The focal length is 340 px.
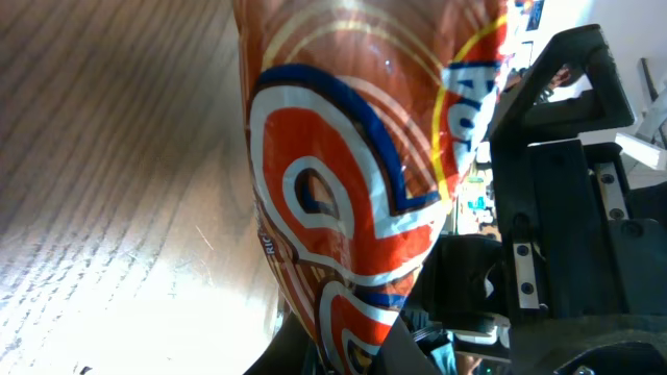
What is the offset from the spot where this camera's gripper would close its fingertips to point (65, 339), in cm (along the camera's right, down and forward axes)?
(-9.5, 2.0, 2.3)

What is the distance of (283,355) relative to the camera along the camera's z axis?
6.0cm

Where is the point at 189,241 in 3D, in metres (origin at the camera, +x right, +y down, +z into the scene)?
(-0.074, 0.027, 0.171)

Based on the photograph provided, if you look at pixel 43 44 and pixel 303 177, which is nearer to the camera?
pixel 303 177

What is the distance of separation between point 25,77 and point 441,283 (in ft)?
0.95

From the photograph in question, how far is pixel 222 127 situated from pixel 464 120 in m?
0.17

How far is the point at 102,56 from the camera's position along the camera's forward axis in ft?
0.42

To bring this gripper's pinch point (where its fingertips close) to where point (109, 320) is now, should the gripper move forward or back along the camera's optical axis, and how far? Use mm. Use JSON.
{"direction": "forward", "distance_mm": 37}

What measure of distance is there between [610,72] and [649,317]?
10.1 cm

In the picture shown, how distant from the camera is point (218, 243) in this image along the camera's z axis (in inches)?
7.48

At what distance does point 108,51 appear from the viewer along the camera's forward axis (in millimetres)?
132

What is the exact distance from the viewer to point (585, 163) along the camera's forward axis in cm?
17.6

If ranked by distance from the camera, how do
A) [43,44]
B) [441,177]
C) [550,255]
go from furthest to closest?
[550,255]
[43,44]
[441,177]

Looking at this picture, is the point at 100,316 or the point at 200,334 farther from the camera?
the point at 200,334

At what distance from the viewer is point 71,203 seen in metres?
0.12

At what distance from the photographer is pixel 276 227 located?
0.228 feet

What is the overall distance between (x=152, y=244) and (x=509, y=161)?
7.38 inches

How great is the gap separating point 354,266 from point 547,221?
15.5 cm

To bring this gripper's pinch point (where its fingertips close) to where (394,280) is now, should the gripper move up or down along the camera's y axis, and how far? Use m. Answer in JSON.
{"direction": "up", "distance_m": 0.018}

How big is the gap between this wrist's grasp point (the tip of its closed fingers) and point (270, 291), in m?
0.16

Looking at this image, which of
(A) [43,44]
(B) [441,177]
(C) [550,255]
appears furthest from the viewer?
(C) [550,255]

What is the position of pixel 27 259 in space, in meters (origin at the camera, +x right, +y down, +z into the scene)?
(-0.100, 0.023, 0.108)

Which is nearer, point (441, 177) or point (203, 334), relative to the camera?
point (441, 177)

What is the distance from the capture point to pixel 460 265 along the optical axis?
28.7cm

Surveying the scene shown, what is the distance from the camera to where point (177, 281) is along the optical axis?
164 mm

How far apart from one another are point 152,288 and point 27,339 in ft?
0.15

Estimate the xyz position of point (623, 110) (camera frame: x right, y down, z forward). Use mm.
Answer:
(132, -36, 154)
